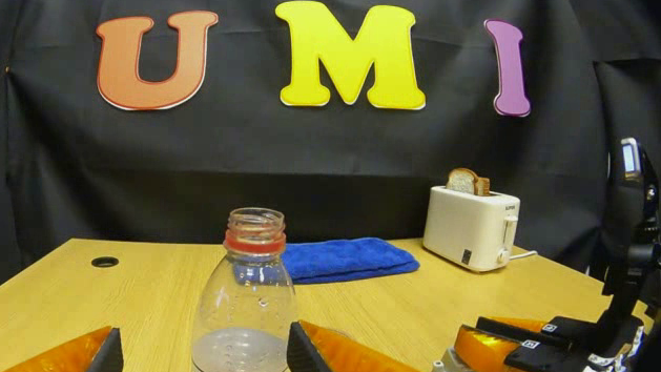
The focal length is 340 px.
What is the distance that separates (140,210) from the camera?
603 mm

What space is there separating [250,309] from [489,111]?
2.656ft

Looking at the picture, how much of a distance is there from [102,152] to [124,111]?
10.8 cm

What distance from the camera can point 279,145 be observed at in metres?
0.65

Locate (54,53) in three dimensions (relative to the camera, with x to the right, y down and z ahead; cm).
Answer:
(-56.3, -35.1, 49.2)

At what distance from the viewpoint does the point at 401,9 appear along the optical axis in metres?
0.70

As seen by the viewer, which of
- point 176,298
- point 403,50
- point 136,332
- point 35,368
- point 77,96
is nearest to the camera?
point 35,368

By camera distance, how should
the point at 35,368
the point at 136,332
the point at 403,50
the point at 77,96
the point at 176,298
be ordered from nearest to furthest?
1. the point at 35,368
2. the point at 136,332
3. the point at 176,298
4. the point at 77,96
5. the point at 403,50

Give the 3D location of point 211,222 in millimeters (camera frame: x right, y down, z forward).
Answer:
(-240, 85, 650)

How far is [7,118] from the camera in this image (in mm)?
448

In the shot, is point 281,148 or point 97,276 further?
point 281,148

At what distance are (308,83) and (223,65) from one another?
0.582ft

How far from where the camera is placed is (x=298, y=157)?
0.66 meters

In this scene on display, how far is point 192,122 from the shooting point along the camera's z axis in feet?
2.00

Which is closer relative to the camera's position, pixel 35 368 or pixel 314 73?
pixel 35 368

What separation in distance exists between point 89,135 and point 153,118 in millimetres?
143

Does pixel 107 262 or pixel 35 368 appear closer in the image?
pixel 35 368

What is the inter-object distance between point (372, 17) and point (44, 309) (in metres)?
0.86

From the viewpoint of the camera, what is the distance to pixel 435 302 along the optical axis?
473mm

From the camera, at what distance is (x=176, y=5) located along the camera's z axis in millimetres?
587

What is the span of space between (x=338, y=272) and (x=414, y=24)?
64.5 cm

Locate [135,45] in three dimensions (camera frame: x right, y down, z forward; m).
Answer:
(-0.384, -0.350, 0.565)

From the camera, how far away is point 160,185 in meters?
0.60
